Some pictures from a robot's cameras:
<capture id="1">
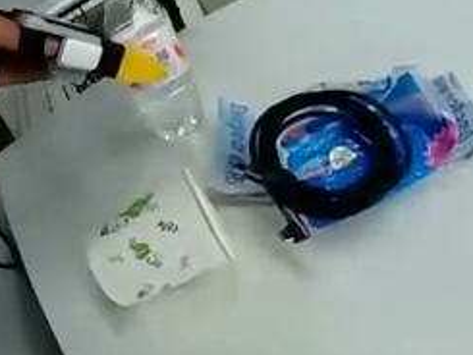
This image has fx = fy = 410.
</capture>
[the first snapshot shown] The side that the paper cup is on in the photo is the left.
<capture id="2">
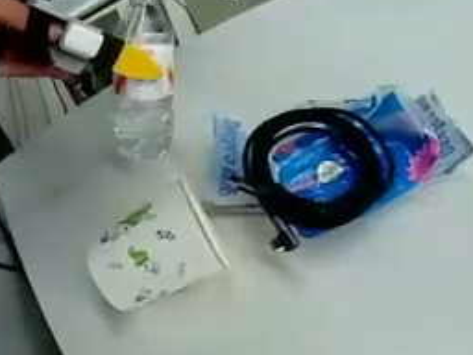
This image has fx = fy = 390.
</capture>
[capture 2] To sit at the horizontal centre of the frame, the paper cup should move right.
